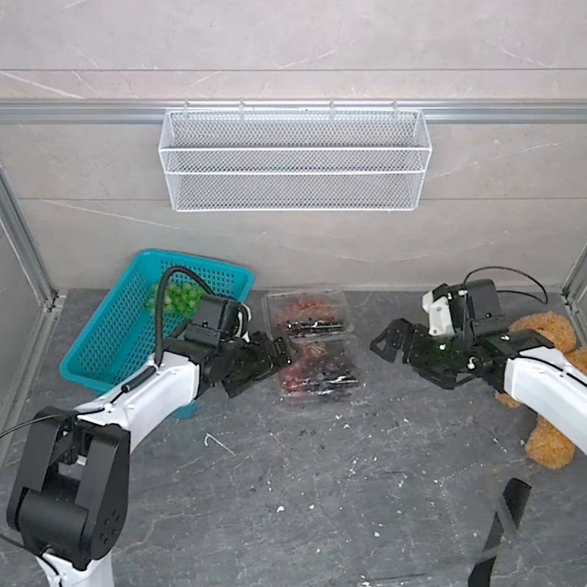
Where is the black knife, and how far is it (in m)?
(516, 494), 0.947 m
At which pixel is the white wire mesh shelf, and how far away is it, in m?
(204, 168), 0.955 m
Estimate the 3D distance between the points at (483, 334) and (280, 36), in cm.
54.9
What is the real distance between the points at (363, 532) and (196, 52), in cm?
81.1
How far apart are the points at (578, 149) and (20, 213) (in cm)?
106.9
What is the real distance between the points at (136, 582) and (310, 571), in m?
0.27
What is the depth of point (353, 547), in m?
0.88
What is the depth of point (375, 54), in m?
0.87
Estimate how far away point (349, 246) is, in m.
1.18
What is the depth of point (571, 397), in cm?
57.2
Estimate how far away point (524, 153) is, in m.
1.01
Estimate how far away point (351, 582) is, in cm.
84.6
